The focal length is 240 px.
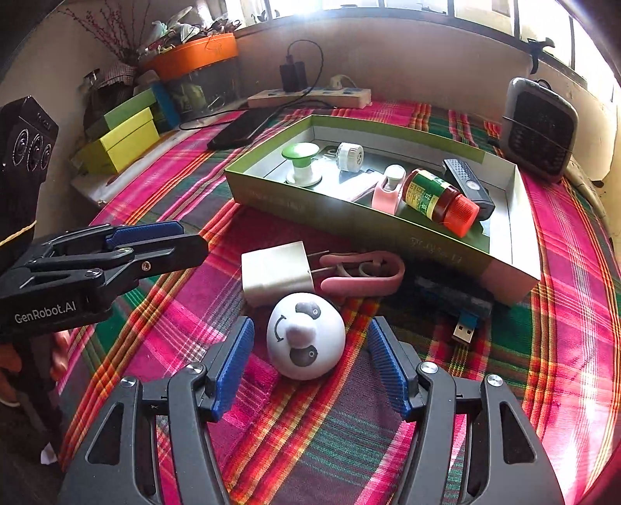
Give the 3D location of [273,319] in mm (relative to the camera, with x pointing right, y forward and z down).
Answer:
(-17, 114, 29)

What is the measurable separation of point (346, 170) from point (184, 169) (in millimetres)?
229

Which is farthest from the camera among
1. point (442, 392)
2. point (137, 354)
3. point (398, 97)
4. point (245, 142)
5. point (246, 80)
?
point (246, 80)

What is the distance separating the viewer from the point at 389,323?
12.7cm

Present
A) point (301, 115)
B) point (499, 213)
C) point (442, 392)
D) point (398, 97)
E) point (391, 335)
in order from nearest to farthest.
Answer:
point (442, 392), point (391, 335), point (499, 213), point (301, 115), point (398, 97)

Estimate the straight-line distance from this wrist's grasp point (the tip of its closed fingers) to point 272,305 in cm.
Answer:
2.9

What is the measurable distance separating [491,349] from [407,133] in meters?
0.212

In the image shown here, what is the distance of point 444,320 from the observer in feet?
0.400

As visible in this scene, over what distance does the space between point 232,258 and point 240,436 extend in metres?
0.121

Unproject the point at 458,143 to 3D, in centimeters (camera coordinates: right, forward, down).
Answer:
(14.8, 18.2, -11.7)

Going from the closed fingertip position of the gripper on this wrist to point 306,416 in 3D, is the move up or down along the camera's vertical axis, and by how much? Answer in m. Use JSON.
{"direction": "down", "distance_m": 0.041}

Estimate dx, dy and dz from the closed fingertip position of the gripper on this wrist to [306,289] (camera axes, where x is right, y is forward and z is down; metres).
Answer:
(-0.002, 0.003, -0.020)

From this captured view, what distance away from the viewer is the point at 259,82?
500 millimetres

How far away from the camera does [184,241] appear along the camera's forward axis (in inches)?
4.55

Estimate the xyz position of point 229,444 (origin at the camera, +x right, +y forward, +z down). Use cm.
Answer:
(-4.2, 9.3, 9.7)

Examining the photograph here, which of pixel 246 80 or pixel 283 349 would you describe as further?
pixel 246 80

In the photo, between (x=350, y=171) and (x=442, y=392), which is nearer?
(x=442, y=392)

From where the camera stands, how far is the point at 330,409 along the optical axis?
0.338ft

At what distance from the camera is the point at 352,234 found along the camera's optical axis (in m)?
0.155

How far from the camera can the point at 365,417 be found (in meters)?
0.098

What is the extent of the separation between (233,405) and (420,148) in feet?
0.889

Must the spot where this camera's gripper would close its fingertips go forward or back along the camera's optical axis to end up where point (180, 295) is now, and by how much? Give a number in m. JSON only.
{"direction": "forward", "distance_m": 0.027}

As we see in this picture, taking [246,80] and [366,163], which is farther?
[246,80]

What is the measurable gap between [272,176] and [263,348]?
0.547 ft

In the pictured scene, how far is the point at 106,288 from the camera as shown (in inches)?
2.60

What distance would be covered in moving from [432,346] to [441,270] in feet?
0.150

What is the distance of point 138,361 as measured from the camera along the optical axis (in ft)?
0.410
